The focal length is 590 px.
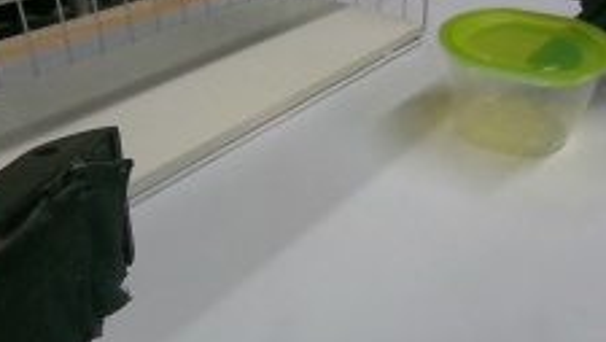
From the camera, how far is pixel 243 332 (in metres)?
0.244

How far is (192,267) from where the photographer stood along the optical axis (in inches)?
10.84

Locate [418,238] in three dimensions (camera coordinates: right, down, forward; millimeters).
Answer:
(57, 33, 287)

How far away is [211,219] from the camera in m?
0.304

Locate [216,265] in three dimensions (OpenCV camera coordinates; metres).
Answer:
(-0.039, 0.043, 0.277)

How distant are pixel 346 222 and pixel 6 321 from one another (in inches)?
9.42

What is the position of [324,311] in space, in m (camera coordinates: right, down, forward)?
(0.010, 0.059, 0.251)

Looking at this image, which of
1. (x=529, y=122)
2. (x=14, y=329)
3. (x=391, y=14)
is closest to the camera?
(x=14, y=329)

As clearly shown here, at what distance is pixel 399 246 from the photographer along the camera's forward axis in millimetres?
282

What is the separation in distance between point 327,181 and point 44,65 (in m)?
0.239

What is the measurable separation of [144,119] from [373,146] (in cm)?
13.9

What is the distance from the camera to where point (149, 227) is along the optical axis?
30.0 centimetres

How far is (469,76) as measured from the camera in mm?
334

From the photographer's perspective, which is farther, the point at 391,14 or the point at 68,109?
the point at 391,14

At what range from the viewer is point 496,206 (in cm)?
30.6

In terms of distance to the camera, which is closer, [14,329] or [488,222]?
[14,329]

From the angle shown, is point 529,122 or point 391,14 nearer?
point 529,122

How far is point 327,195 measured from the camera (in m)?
0.318

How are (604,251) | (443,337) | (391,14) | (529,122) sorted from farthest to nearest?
(391,14) → (529,122) → (604,251) → (443,337)

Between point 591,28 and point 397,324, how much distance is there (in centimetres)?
24.3

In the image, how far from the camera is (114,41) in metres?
0.466

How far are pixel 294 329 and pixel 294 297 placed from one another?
0.058 ft

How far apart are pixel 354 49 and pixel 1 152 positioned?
246mm
